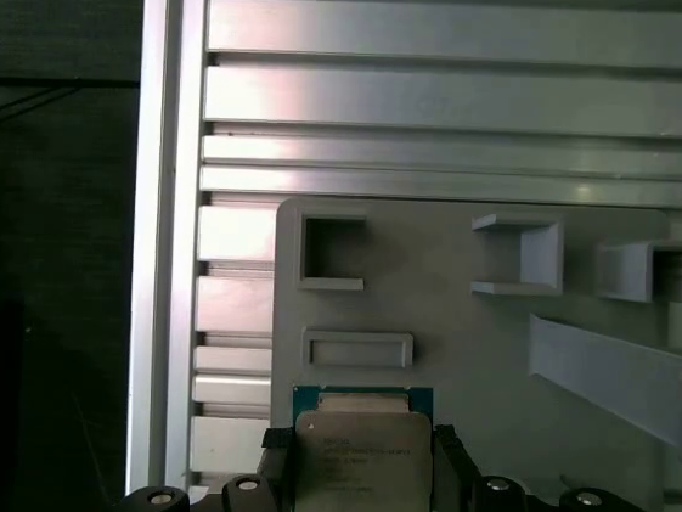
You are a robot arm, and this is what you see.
<question>Can you tell if the point at x=247, y=446 is closer to the camera than the cpu seen at x=360, y=465?
a. Yes
b. No</question>
<answer>b. No</answer>
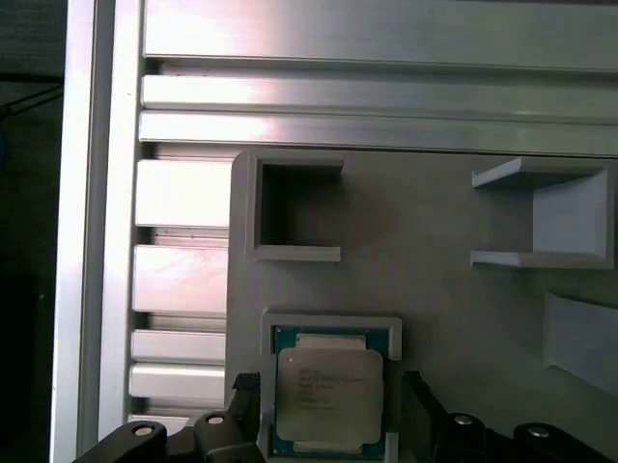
<question>Can you tell if the tabletop seen at x=386, y=96 is closer to the camera than the cpu seen at x=328, y=391?
a. Yes
b. No</question>
<answer>b. No</answer>
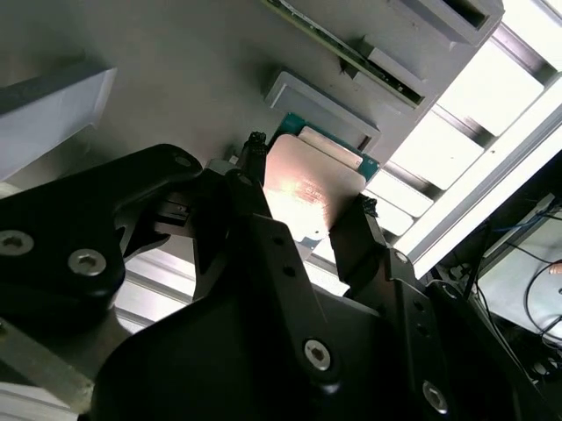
<question>Can you tell if the point at x=209, y=352 is closer to the camera than the cpu seen at x=307, y=189?
a. Yes
b. No</question>
<answer>a. Yes</answer>
